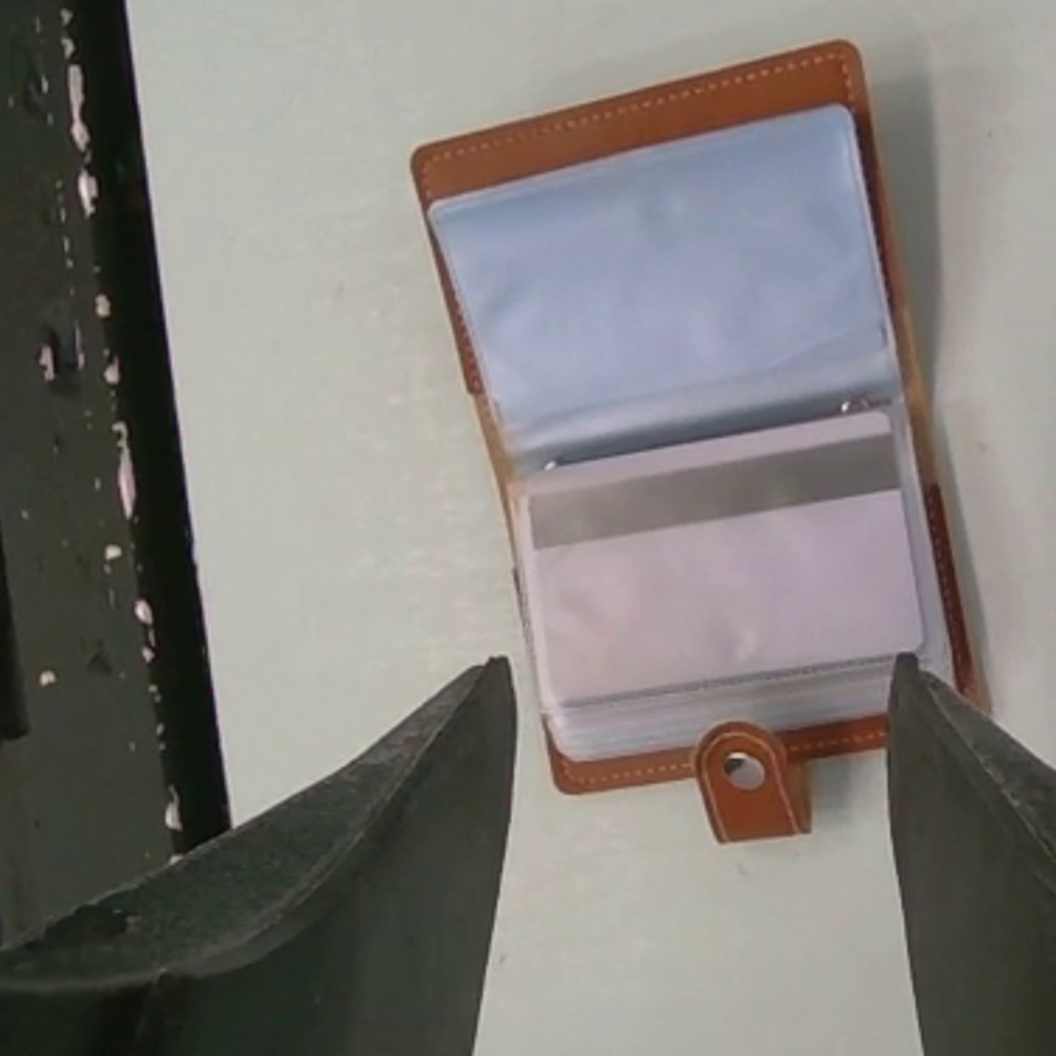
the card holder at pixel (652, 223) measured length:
17 cm.
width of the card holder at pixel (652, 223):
10 cm.
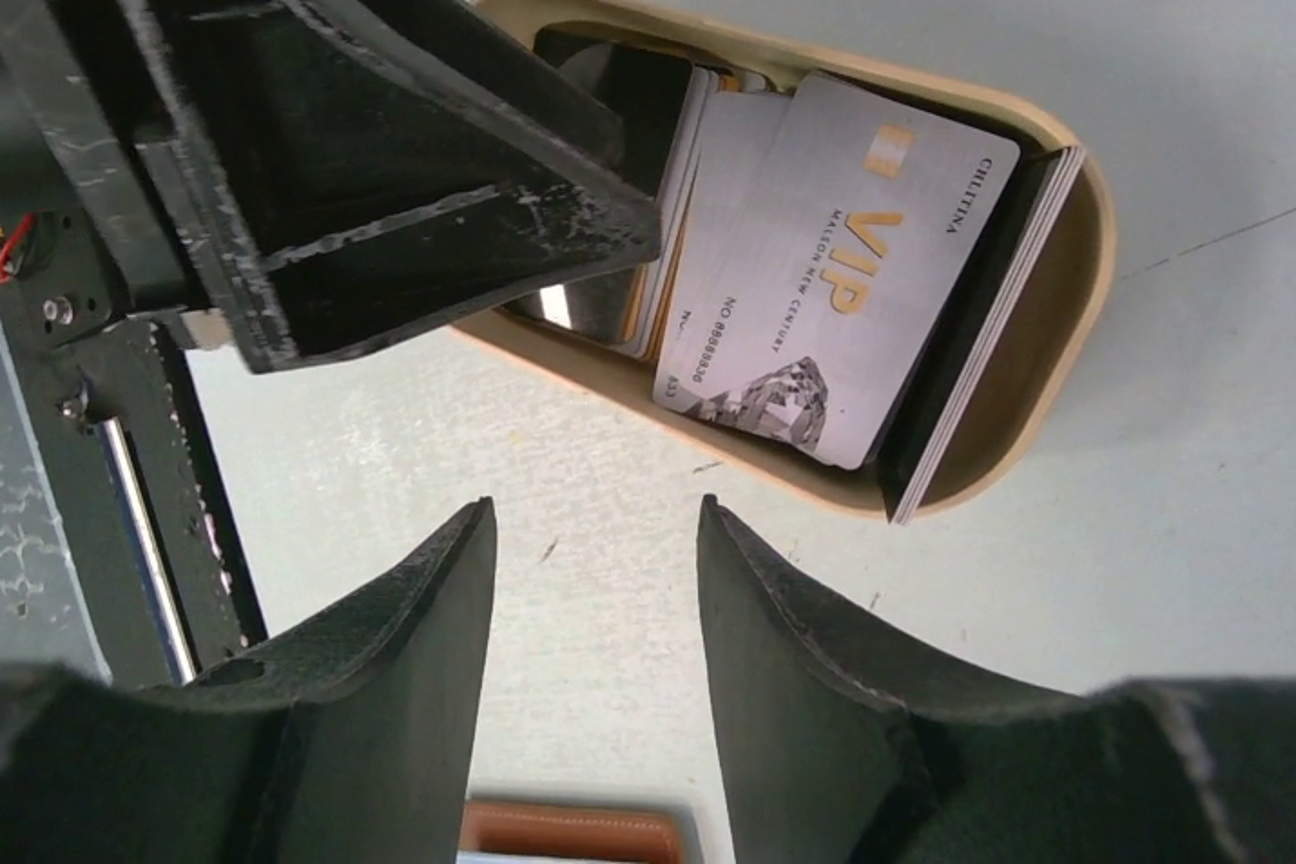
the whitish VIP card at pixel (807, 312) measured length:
9 cm.
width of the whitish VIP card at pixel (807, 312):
6 cm.
